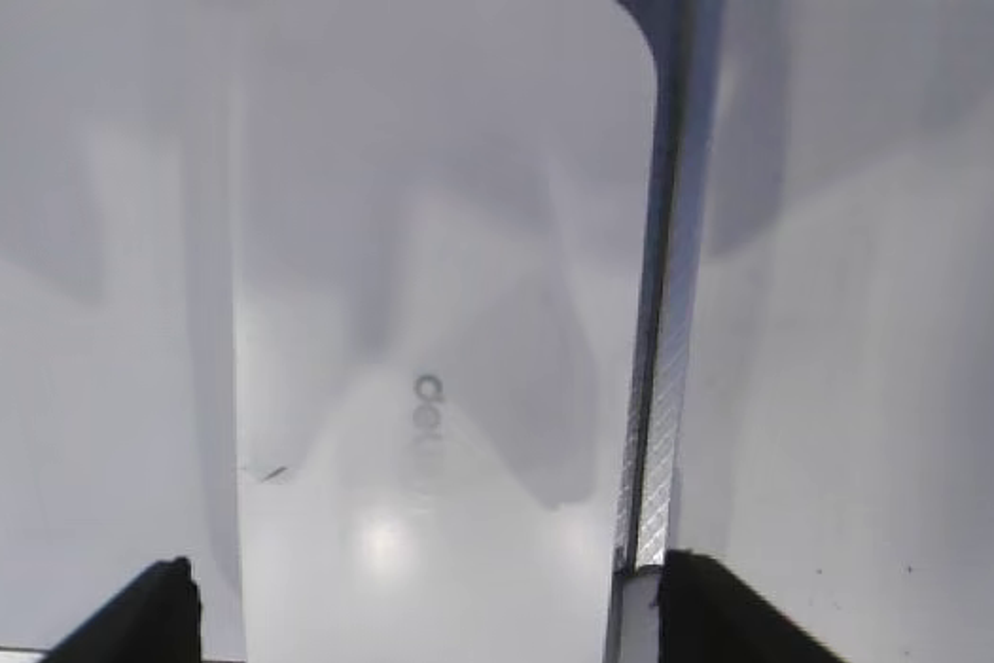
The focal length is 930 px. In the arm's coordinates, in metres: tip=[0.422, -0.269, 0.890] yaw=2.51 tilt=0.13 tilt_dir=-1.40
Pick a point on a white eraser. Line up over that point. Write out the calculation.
White eraser: pixel (432, 370)
Going straight down, the gripper lands at: (436, 518)
Error right in the image ≈ -0.001 m
Error up in the image ≈ 0.024 m
Image right, in the arm's axes = (cos(yaw), sin(yaw)) = (cos(2.51), sin(2.51)) = (-0.807, 0.590)
Image up, in the arm's axes = (-sin(yaw), cos(yaw)) = (-0.590, -0.807)
Move = error right * image right + error up * image up = -0.001 * (-0.807, 0.590) + 0.024 * (-0.590, -0.807) = (-0.013, -0.020) m
Target = tip + move = (0.422, -0.269) + (-0.013, -0.020) = (0.409, -0.289) m
Distance to move = sqrt((-0.013)^2 + (-0.020)^2) = 0.024 m
Already lined up (within 0.02 m)? 0.024 >= 0.02, so no
